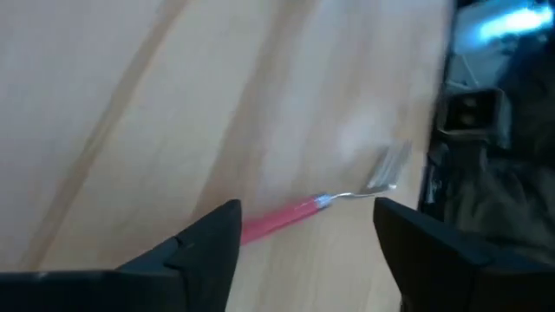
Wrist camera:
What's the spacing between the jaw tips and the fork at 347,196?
Right now, the fork at 347,196 is 9.6 cm from the gripper tips.
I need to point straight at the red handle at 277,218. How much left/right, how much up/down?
Getting the TCP in line with the red handle at 277,218 takes 1.1 cm left and 2.5 cm down.
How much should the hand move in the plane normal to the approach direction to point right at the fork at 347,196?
The in-plane displacement from the gripper axis to the fork at 347,196 amounts to 3.7 cm right and 3.6 cm down.
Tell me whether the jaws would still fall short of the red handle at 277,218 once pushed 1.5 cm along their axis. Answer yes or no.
yes
